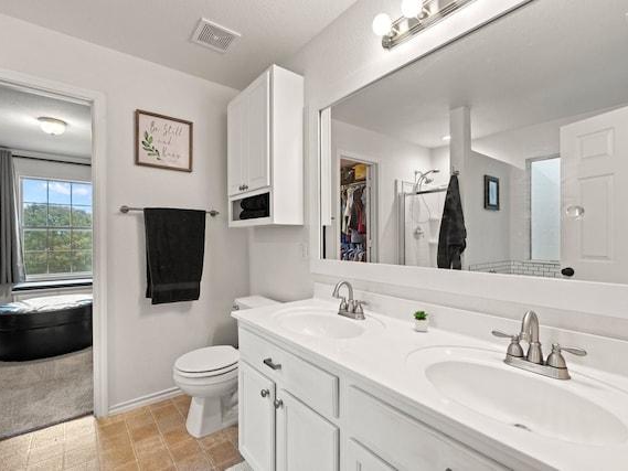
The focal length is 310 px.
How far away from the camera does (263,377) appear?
53.0 inches

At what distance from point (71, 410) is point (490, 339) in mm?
2605

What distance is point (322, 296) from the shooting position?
186 centimetres

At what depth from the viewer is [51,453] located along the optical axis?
1.68m

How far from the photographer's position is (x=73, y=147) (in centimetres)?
421

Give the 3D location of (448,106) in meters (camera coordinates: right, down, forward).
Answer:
(0.56, -0.54, 1.29)

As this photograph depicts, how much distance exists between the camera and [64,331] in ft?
9.75

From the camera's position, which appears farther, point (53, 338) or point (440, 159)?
point (53, 338)

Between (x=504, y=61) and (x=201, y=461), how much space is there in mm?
2301

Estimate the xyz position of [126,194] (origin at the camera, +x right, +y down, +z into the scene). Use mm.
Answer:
(-1298, -282, 2112)

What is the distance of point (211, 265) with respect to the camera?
98.1 inches

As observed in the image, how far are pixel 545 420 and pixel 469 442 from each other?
34 centimetres

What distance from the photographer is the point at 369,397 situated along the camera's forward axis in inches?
34.4

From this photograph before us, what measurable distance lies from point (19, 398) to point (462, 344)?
3001 millimetres

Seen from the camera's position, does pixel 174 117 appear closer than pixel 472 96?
No

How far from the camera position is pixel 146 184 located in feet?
7.19

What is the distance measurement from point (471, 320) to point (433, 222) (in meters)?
0.43

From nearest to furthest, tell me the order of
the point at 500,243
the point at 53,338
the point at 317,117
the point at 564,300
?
the point at 564,300
the point at 500,243
the point at 317,117
the point at 53,338

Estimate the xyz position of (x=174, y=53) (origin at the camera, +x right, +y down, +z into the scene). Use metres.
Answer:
(-0.96, -1.25, 2.10)

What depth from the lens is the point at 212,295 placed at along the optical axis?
8.17 ft

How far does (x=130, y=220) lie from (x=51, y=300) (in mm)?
1940

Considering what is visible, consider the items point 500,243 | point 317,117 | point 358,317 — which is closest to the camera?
point 500,243

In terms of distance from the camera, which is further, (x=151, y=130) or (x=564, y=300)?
(x=151, y=130)
